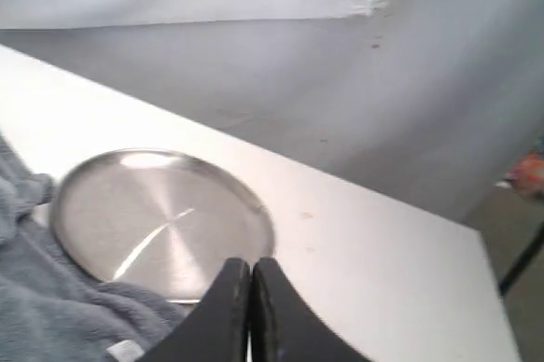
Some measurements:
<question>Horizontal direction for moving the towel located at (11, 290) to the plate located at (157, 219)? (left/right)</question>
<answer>right</answer>
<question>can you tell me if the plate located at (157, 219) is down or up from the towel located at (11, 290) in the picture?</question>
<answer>up</answer>
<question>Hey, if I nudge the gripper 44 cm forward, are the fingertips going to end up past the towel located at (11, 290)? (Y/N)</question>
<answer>Y</answer>
